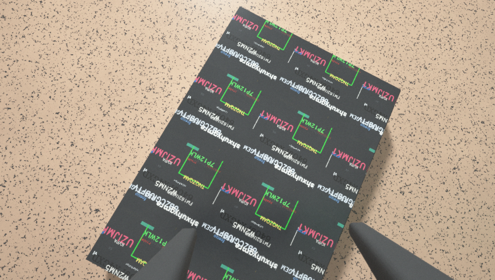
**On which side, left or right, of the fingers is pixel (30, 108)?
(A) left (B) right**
A

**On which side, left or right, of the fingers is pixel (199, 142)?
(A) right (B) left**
B

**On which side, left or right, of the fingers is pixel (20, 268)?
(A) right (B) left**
B

